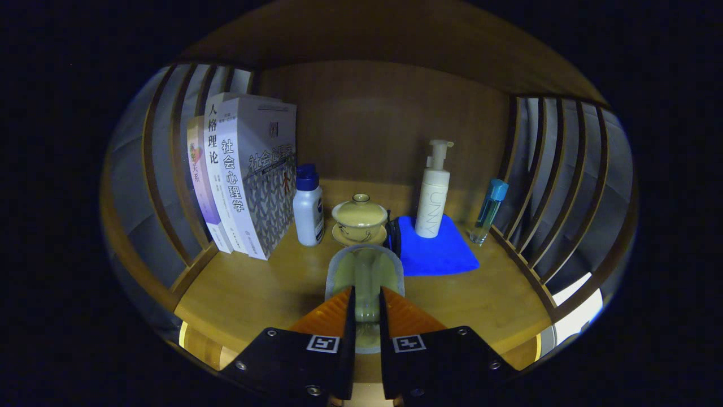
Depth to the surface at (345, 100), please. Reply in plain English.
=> The surface at (345, 100) sits 26.7 cm from the camera.
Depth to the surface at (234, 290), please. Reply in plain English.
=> The surface at (234, 290) sits 17.4 cm from the camera.
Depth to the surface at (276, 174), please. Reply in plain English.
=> The surface at (276, 174) sits 25.3 cm from the camera.
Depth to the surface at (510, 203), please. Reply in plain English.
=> The surface at (510, 203) sits 29.2 cm from the camera.
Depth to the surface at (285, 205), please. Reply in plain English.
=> The surface at (285, 205) sits 29.7 cm from the camera.
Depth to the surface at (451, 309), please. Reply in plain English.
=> The surface at (451, 309) sits 17.9 cm from the camera.
